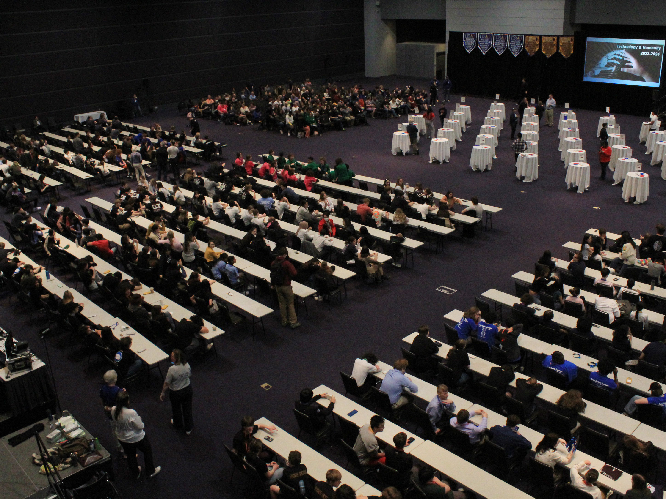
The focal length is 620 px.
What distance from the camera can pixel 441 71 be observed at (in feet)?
118

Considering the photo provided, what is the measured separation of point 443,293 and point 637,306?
11.6ft

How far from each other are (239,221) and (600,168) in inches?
475

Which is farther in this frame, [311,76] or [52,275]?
[311,76]

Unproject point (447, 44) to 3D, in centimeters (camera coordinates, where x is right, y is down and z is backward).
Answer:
(619, -1104, -3323)

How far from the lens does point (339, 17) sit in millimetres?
36704

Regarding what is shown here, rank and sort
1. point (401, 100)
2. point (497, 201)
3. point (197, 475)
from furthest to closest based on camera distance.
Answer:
1. point (401, 100)
2. point (497, 201)
3. point (197, 475)

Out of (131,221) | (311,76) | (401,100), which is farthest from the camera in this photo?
(311,76)

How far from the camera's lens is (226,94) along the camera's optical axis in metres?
30.5

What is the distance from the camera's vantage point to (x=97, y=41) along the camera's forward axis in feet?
92.1

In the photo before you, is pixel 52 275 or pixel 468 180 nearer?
pixel 52 275

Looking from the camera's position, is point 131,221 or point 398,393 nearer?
point 398,393

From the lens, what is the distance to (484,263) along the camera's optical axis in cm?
1326

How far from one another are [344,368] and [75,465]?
415 cm

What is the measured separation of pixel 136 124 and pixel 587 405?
25010mm

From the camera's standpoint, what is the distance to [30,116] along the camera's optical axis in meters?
27.0

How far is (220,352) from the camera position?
10555mm

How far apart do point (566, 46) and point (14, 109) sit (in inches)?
966

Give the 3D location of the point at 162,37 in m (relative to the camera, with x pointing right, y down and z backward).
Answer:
(-8.27, -10.27, -30.24)

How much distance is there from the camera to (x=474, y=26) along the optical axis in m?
31.8

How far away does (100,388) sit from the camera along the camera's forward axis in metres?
9.47

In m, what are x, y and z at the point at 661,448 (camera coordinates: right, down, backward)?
(3.74, 2.26, -6.99)

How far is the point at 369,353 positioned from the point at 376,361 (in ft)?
0.58
